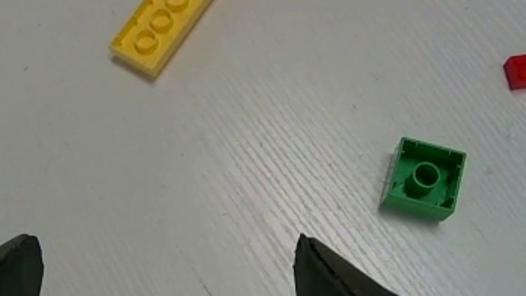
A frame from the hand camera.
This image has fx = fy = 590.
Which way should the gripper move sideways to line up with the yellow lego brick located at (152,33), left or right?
left
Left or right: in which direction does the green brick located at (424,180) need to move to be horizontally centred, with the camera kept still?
left
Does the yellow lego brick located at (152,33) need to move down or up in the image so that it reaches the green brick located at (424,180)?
down
